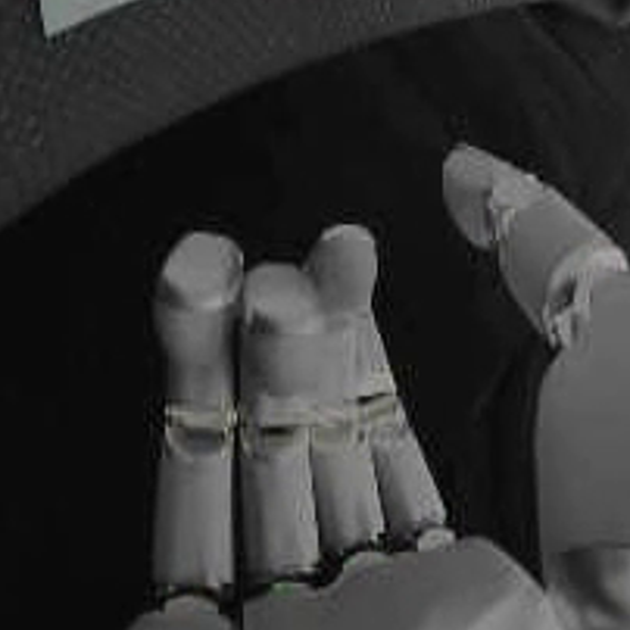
| distance from camera to the point at (587, 42) (millimeters) | 1243 |
| less depth (the point at (375, 32) vs the point at (600, 116)) | point at (375, 32) |
| depth to the point at (335, 10) (millimeters) | 295 |
| point-to-point distance the point at (335, 10)–the point at (98, 92) (millimeters) | 179 |
| lens-to-point at (612, 92) distance (millimeters) | 1216 |
| sensor-to-point at (98, 92) distance (millimeters) | 214 |
